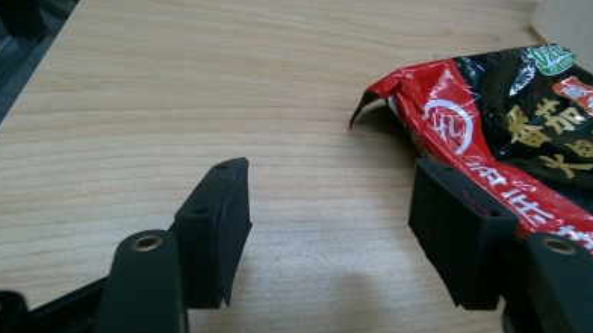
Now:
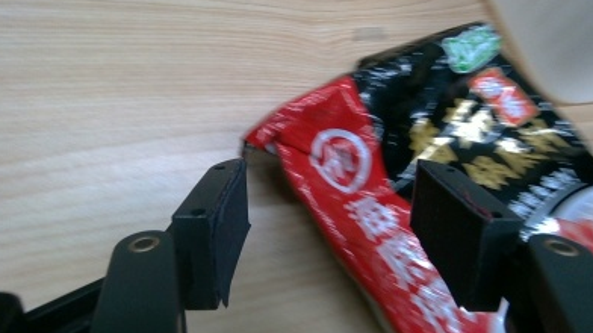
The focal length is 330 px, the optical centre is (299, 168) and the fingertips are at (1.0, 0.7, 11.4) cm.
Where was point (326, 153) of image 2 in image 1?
[436, 116]
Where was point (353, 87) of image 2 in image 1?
[455, 68]
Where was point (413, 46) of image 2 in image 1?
[500, 51]
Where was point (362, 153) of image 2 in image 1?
[466, 124]
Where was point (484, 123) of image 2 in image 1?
[573, 117]
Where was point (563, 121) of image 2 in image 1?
out of view
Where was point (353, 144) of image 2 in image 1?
[458, 115]
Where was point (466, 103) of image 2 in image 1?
[554, 102]
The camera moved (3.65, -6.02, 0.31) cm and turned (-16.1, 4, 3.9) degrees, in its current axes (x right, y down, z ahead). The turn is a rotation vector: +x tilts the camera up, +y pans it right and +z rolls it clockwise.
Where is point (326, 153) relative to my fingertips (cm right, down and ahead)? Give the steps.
Match in image 1: (436, 116)
Lens distortion: small
Corrected for the turn = (436, 116) rotated by (16.1, -4, -3.9) degrees = (414, 7)
Disparity in y = 7 - 153 = -146 px
Pixels from centre = 7 - 168 = -161 px
Depth = (focal length * move down - pixels from centre * move ahead) / disparity = (330 * (-6.02) - (-161) * 0.31) / (-146) = (-1986.6 - (-49.91)) / (-146) = -1936.69 / (-146) = 13.3 cm
Right of the camera = (x - centre x) * depth / focal length = (326 - 299) * 13.3 / 330 = 1.1 cm
Down from the camera = (y - centre y) * depth / focal length = (153 - 168) * 13.3 / 330 = -0.6 cm
Offset = (right, down, depth) - fingertips = (1.1, -0.6, 13.3) - (1.0, 0.7, 11.4) = (0.1, -1.3, 1.9) cm
If I closed now, would that point be between the fingertips? no
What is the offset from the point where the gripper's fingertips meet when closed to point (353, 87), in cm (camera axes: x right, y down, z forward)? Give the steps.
Match in image 1: (455, 68)
Lens distortion: small
Corrected for the turn = (455, 68) rotated by (16.1, -4, -3.9) degrees = (436, -52)
Disparity in y = -52 - 87 = -139 px
Pixels from centre = -52 - 168 = -220 px
Depth = (focal length * move down - pixels from centre * move ahead) / disparity = (330 * (-6.02) - (-220) * 0.31) / (-139) = (-1986.6 - (-68.2)) / (-139) = -1918.4 / (-139) = 13.8 cm
Right of the camera = (x - centre x) * depth / focal length = (353 - 299) * 13.8 / 330 = 2.3 cm
Down from the camera = (y - centre y) * depth / focal length = (87 - 168) * 13.8 / 330 = -3.4 cm
Offset = (right, down, depth) - fingertips = (2.3, -3.4, 13.8) - (1.0, 0.7, 11.4) = (1.3, -4.1, 2.4) cm
If I closed now, would that point be between the fingertips? no
